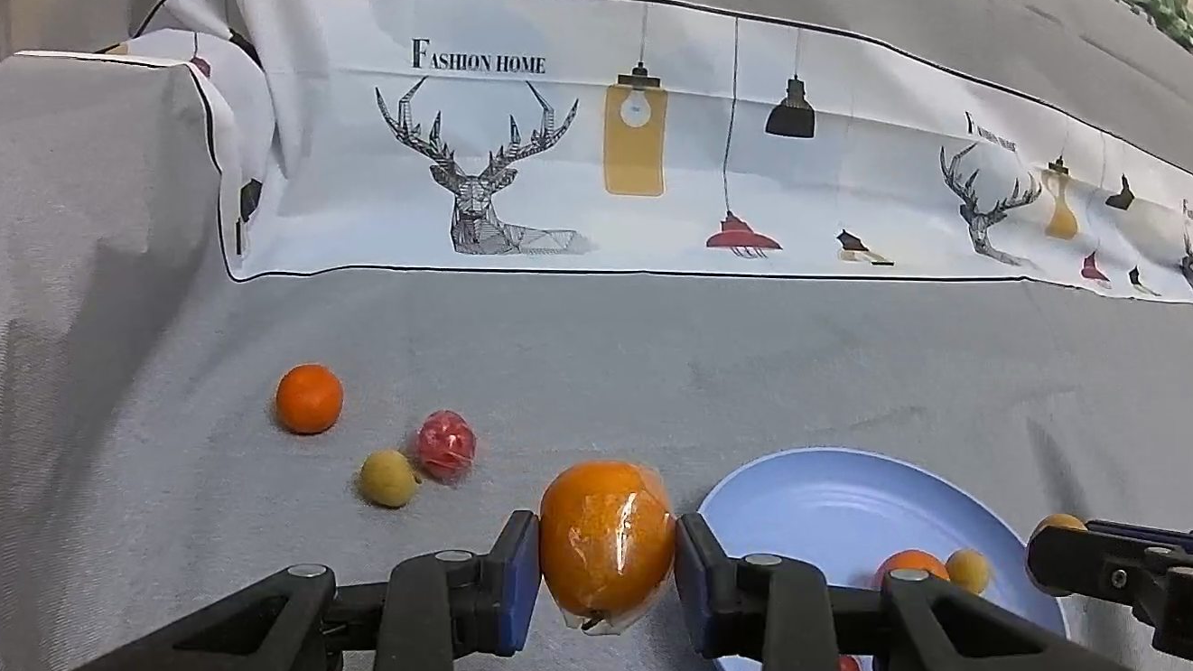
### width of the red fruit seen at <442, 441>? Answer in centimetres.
Looks like 3.0 cm.

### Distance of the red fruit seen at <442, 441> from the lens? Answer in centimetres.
I'd estimate 31.9 cm.

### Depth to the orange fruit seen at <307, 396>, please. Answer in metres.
Roughly 0.327 m from the viewpoint.

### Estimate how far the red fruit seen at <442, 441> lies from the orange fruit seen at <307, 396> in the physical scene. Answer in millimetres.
About 80 mm, straight-line.

